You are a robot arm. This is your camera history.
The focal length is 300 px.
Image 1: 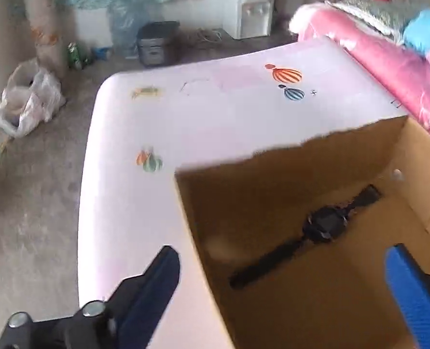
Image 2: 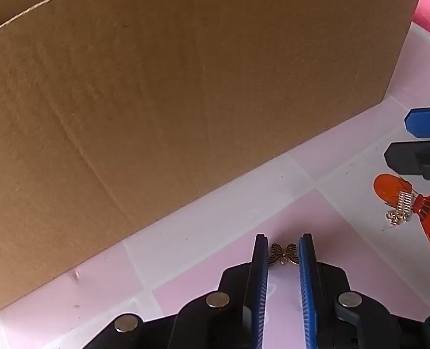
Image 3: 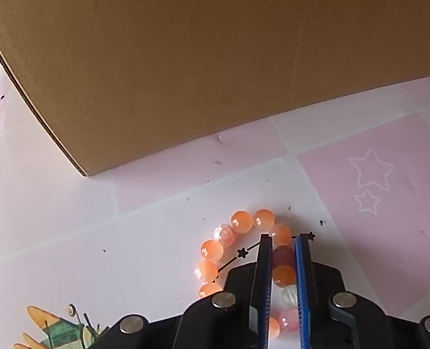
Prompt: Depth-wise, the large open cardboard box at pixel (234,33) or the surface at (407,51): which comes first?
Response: The large open cardboard box at pixel (234,33).

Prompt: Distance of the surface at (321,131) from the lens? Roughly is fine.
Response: 16 cm.

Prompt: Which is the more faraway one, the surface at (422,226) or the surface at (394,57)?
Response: The surface at (394,57).

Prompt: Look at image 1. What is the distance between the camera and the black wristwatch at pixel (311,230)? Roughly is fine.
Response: 34 cm.

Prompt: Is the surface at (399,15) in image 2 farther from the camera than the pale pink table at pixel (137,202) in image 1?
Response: No.

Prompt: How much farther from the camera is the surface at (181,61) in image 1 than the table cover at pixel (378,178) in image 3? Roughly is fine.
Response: 149 cm.

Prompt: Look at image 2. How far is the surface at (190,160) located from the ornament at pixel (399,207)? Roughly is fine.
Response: 11 cm.

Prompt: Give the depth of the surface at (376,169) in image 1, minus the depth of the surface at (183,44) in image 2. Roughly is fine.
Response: 30 cm.

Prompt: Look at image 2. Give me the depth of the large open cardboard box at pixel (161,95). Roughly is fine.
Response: 9 cm.

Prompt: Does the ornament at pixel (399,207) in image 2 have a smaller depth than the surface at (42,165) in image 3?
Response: Yes.

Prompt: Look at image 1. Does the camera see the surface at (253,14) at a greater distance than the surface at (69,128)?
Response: Yes.

